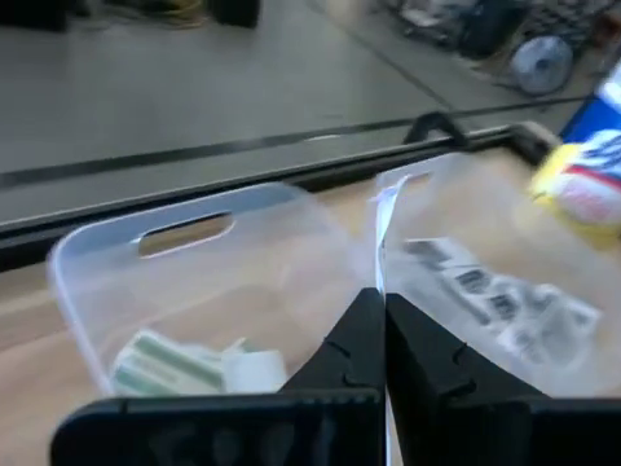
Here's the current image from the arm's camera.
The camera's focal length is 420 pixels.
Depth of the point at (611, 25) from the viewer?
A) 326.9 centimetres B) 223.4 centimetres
A)
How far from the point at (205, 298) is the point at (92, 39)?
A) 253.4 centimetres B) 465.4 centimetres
A)
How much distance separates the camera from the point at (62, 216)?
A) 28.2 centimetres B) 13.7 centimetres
A)
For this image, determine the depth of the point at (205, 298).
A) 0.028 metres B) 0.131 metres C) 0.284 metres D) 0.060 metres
C)
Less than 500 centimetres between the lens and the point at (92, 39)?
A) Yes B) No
A)
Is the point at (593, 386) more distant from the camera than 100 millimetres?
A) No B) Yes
B)
